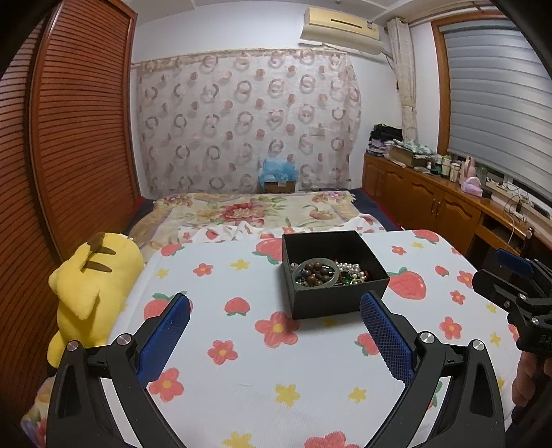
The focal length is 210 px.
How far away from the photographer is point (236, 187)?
7.041ft

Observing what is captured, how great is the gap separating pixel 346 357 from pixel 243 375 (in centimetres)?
11.8

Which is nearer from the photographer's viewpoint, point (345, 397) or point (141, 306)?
point (345, 397)

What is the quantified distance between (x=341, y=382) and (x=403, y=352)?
166 mm

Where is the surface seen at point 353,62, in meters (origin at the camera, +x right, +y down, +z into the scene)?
(0.831, -1.837, 1.589)

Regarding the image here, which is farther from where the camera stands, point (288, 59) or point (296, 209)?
point (288, 59)

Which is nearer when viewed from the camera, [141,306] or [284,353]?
[284,353]

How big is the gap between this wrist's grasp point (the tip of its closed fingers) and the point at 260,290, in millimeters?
187

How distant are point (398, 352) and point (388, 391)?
0.569ft

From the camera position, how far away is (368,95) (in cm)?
177.6

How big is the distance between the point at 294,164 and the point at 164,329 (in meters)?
2.187

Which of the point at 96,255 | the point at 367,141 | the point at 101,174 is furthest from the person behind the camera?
the point at 367,141

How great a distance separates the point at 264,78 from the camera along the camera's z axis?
164.0cm

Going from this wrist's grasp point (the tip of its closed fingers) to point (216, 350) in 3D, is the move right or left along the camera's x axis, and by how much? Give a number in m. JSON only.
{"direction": "left", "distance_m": 0.071}

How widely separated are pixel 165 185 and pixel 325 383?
90.50 inches

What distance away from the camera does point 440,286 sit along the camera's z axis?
0.944 feet

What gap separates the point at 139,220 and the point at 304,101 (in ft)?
5.905

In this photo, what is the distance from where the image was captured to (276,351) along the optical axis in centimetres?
22.0

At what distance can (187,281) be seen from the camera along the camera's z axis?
32.2 centimetres

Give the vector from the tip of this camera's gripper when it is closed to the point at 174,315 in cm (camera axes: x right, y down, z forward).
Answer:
(-4.9, 0.4, -4.2)

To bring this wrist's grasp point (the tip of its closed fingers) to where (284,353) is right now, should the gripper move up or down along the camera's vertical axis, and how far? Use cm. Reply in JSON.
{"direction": "down", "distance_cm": 10.3}

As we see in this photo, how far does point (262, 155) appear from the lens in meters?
2.038

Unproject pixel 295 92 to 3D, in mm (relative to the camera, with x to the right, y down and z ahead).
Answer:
(196, -1401, 1740)

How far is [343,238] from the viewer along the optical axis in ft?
1.135

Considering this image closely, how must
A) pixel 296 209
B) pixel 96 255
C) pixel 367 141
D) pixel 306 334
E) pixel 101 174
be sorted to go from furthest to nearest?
pixel 367 141 > pixel 296 209 > pixel 101 174 > pixel 96 255 > pixel 306 334

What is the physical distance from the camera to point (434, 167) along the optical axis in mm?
1418

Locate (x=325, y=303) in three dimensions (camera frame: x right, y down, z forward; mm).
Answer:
(61, 84, 247)
